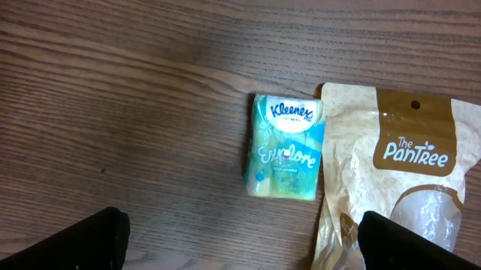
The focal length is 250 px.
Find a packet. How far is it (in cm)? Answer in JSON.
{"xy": [401, 151], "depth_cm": 18.5}
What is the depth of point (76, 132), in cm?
18.8
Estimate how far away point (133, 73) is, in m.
0.18
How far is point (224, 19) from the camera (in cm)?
18.3
